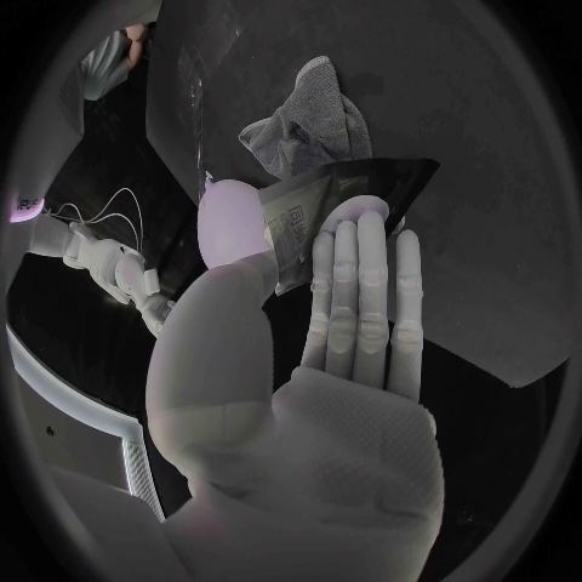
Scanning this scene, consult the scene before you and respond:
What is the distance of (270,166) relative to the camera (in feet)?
0.670

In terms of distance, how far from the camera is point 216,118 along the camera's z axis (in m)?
0.204

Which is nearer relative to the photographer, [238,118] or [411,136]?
[411,136]

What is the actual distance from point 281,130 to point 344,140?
78 millimetres

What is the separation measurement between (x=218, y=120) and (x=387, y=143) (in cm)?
26.7

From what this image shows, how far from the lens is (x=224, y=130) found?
21.9 cm

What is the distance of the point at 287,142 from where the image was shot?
15.7 cm

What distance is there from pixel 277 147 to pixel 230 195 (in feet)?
0.312

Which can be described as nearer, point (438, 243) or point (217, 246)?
point (438, 243)

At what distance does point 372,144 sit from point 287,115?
8.9cm

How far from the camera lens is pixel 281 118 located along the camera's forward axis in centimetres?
13.9

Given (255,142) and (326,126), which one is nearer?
(326,126)

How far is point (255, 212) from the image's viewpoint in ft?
0.803

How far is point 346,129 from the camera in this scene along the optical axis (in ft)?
0.386

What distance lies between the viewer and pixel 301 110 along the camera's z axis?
12.2cm

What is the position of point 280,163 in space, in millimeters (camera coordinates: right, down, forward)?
(-16, -132, 185)

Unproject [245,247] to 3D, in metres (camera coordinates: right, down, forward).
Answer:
(-0.074, -0.055, 0.247)

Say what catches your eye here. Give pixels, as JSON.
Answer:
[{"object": "dark packet", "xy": [364, 181]}]
